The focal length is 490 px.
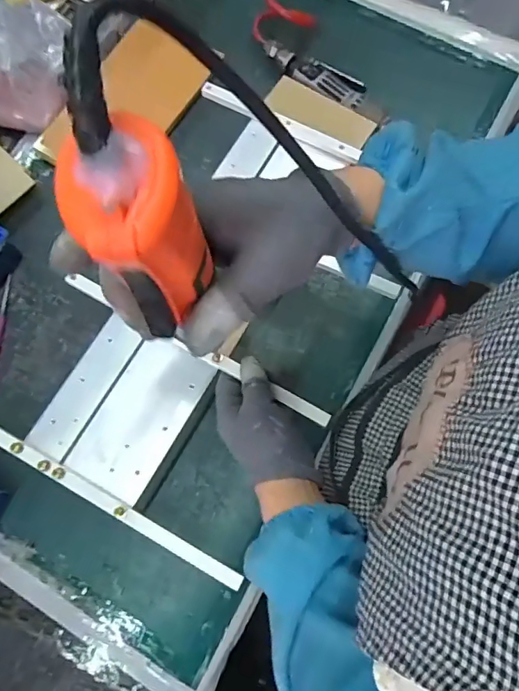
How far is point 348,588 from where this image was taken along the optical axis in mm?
334

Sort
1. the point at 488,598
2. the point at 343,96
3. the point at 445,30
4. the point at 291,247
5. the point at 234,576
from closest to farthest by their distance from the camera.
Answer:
the point at 488,598
the point at 291,247
the point at 234,576
the point at 343,96
the point at 445,30

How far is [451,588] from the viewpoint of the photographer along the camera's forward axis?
19.6 centimetres

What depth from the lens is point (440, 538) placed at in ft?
0.68

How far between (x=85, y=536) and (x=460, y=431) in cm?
39.4

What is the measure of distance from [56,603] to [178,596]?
0.383 ft

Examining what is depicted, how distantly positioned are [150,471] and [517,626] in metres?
0.33

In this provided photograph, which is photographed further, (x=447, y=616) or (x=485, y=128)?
(x=485, y=128)

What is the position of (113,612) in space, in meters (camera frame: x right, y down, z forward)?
(-0.138, 0.253, 0.466)

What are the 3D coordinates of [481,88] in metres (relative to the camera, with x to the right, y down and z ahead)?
(0.286, -0.330, 0.615)

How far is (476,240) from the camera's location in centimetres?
30.0

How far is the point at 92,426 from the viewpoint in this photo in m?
0.46

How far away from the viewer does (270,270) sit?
0.24 m

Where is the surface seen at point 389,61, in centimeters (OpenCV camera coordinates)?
(16.9, -36.7, 61.9)

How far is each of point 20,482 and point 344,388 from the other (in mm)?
343

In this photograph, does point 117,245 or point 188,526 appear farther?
point 188,526

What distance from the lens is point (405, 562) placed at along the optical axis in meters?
0.22

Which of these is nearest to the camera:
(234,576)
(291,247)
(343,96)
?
(291,247)

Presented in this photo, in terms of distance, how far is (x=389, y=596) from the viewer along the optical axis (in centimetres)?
22.6

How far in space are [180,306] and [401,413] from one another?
22.9 cm

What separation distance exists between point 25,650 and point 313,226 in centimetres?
47.7

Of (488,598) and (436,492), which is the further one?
(436,492)

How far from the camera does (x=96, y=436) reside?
457 mm
